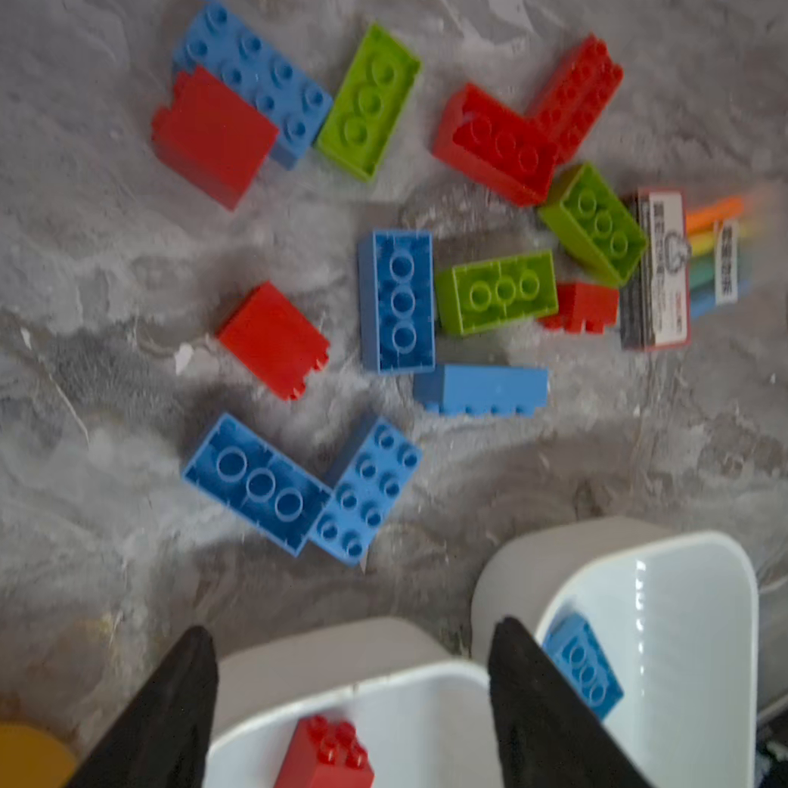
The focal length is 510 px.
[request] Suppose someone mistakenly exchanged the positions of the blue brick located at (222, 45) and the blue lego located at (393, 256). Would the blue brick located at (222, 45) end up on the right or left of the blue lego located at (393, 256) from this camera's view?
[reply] right
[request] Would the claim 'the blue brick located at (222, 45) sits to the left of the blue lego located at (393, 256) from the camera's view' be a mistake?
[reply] no
